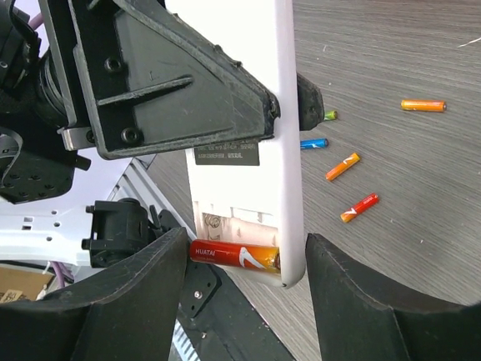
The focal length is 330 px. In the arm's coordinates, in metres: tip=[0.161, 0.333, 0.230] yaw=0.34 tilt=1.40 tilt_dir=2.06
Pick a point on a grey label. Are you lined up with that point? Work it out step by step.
Grey label: at (227, 153)
Spot straight below the gripper: (245, 239)
Error right in the image ~ 0.021 m (as if seen from straight overhead; perspective puts the point's pixel left of the landing spot)
Error up in the image ~ 0.019 m
Image right, in the arm's axes = (cos(yaw), sin(yaw)) = (cos(0.34), sin(0.34)) = (0.943, 0.333)
Image up, in the arm's axes = (-sin(yaw), cos(yaw)) = (-0.333, 0.943)
Move = error right * image right + error up * image up = 0.021 * (0.943, 0.333) + 0.019 * (-0.333, 0.943) = (0.013, 0.025) m
Target = tip + move = (0.161, 0.333) + (0.013, 0.025) = (0.174, 0.358) m
Distance to move = sqrt(0.013**2 + 0.025**2) = 0.028 m
Lined up (within 0.02 m)? 0.028 >= 0.02, so no
